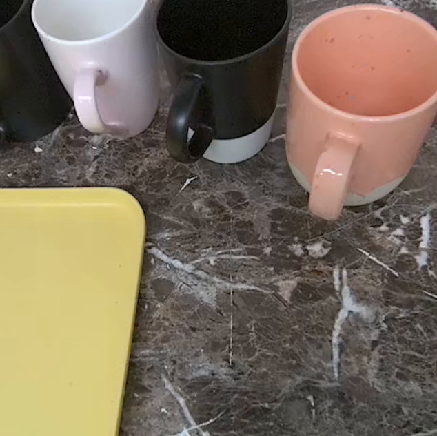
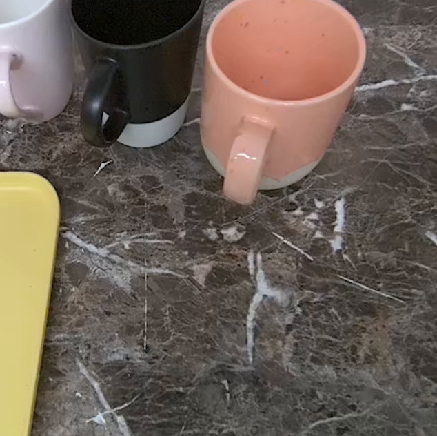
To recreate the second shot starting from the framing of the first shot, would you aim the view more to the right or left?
right

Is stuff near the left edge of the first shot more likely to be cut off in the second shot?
yes

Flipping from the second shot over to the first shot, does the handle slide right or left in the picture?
right

